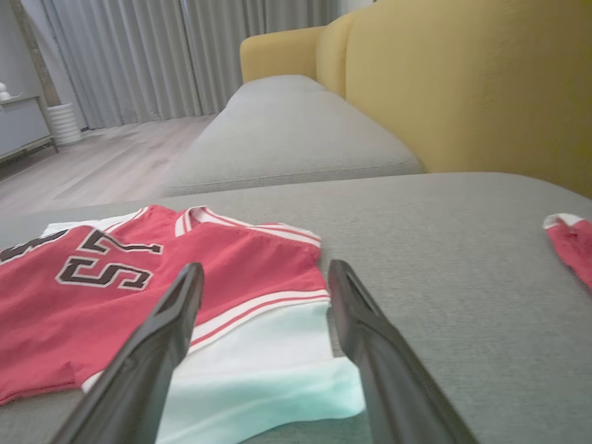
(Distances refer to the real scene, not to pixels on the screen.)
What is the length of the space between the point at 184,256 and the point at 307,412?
0.486 ft

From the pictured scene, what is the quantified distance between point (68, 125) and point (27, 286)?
342.9cm

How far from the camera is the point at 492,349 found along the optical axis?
0.629ft

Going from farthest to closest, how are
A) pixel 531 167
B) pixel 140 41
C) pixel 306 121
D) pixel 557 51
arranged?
pixel 140 41 → pixel 306 121 → pixel 531 167 → pixel 557 51

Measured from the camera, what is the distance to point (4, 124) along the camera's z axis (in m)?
2.042

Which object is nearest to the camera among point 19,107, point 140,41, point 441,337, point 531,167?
point 441,337

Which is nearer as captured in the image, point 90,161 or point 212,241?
point 212,241

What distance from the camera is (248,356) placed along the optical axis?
18.4cm

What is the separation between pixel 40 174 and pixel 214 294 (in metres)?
2.547

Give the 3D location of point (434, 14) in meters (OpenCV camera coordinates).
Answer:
(0.258, -0.390, 0.633)

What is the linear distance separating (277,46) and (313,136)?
218.6 centimetres

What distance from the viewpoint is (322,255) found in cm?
27.4

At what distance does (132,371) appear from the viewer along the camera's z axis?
2.48 inches

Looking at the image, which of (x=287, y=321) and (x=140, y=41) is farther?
(x=140, y=41)

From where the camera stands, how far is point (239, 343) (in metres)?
0.191

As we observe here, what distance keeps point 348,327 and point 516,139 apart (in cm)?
59.2

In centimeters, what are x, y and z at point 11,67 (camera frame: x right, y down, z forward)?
(-243.6, -134.6, 244.2)

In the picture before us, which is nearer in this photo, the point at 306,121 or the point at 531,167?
the point at 531,167

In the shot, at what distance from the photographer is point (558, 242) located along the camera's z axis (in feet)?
0.900

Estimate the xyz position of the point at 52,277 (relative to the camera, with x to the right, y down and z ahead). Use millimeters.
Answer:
(-186, 41, 214)

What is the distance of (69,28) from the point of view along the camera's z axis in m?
3.073

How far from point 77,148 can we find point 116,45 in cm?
129.3

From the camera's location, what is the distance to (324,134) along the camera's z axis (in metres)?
0.737
